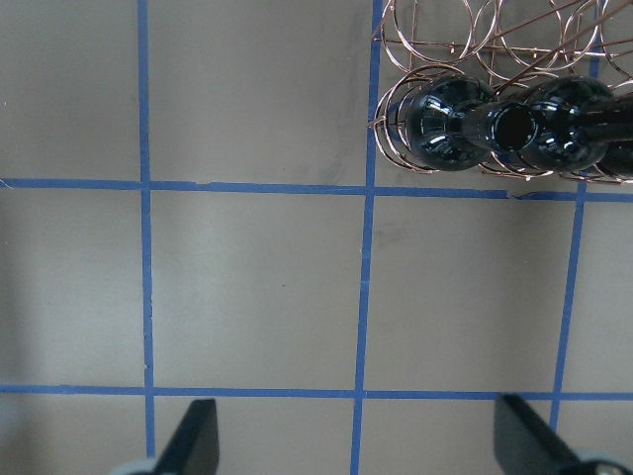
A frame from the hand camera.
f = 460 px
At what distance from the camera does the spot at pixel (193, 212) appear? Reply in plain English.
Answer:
Looking through the camera, the spot at pixel (193, 212) is about 20.0 inches away.
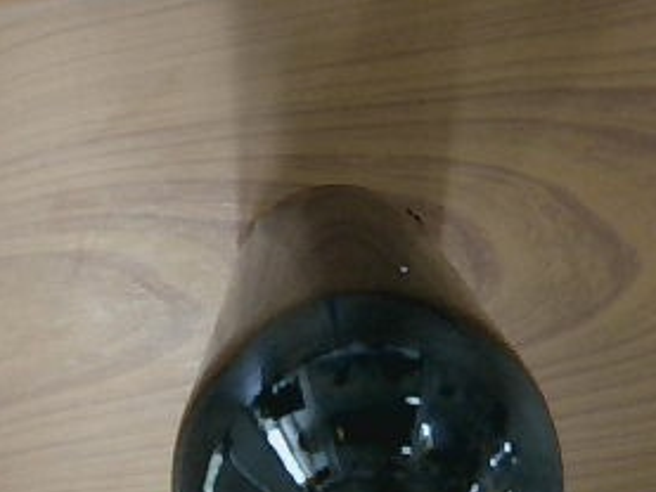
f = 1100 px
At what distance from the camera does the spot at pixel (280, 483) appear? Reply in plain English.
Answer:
Looking through the camera, the spot at pixel (280, 483) is about 7.2 inches away.
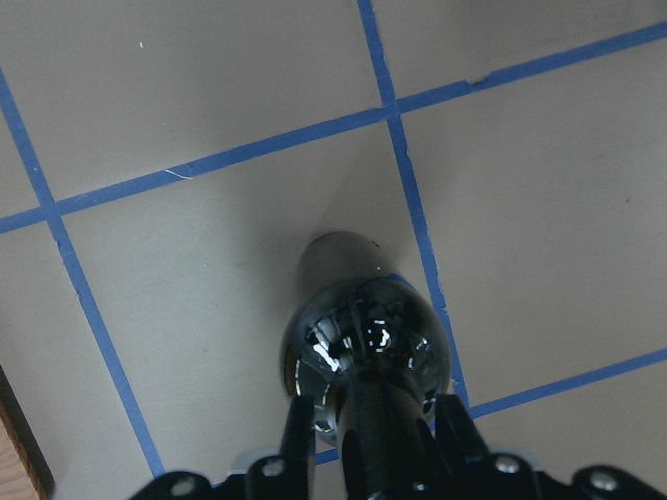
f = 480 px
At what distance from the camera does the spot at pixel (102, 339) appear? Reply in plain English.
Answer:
Looking through the camera, the spot at pixel (102, 339) is about 13.8 inches away.
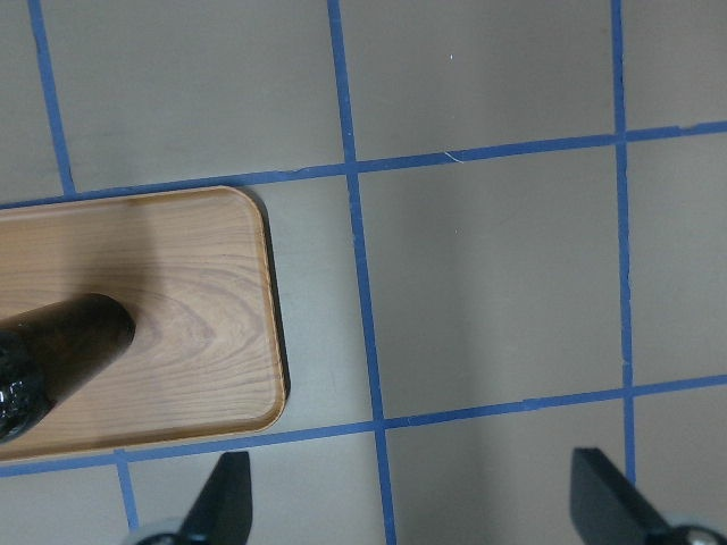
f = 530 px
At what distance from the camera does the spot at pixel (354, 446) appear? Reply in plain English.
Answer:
Looking through the camera, the spot at pixel (354, 446) is about 19.8 inches away.
